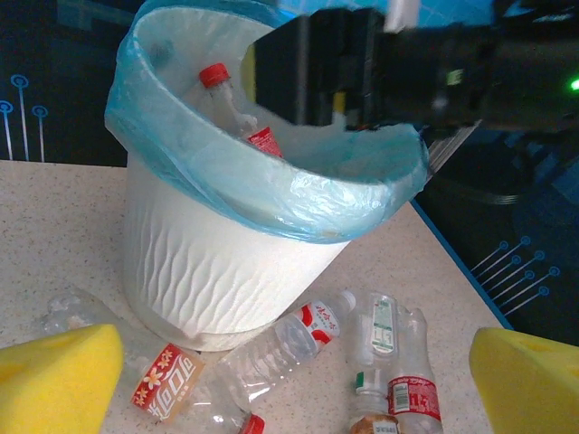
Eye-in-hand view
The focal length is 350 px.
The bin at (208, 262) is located two hundred seven millimetres from the end effector's fingertips.
